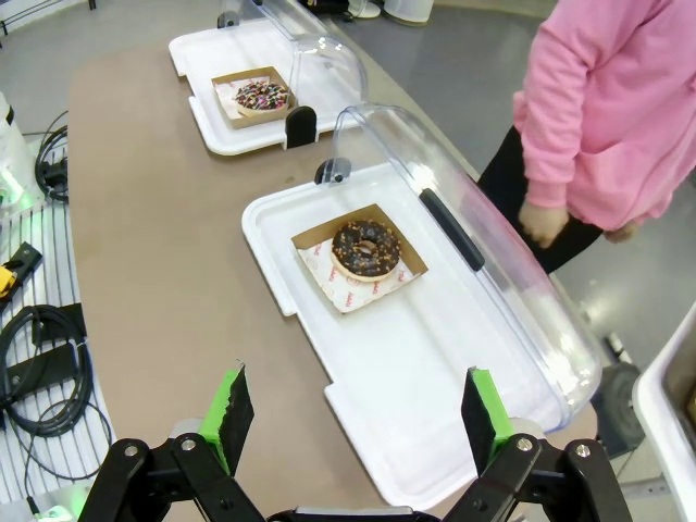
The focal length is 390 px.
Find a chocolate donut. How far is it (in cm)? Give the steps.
Location: (365, 249)
Endpoints: (332, 251), (399, 251)
Size in the image = 399 - 332 = 67 px
Actual size ~ 9.1 cm
Depth = focal length * actual size / size in the image = 390 * 9.1 / 67 = 53.0 cm
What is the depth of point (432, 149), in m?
0.43
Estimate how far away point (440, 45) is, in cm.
280.0
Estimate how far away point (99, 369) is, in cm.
41.4
